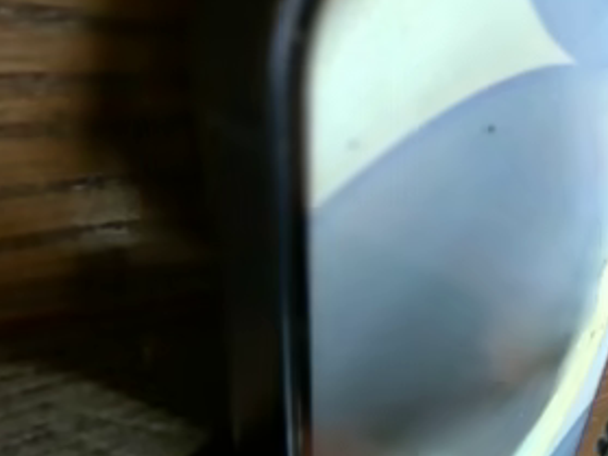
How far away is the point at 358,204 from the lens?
6.1 cm

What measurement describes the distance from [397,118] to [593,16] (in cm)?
2.5

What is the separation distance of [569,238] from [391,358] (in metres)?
0.028

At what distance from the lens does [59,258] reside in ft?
0.233

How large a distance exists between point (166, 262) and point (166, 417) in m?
0.024

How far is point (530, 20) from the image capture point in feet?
0.198

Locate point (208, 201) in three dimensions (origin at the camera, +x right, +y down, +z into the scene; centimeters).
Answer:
(-0.9, -0.3, 7.4)

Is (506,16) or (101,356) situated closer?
(506,16)

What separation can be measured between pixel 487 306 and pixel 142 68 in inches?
1.82

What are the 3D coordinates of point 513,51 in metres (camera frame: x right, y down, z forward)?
(0.019, -0.016, 0.061)

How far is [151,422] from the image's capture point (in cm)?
8.9

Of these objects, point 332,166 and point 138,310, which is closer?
point 332,166

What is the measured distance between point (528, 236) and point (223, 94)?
0.040 meters

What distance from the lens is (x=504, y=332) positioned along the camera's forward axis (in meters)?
0.088

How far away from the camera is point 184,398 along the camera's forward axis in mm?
90

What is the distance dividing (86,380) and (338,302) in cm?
3.2

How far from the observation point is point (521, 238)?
0.258 ft

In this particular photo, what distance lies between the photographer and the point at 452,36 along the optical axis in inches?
2.23

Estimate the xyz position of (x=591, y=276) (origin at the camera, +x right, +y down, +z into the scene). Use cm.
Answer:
(4.0, 0.7, 9.4)

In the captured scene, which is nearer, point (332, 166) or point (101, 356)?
point (332, 166)

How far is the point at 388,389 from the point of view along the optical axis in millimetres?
79
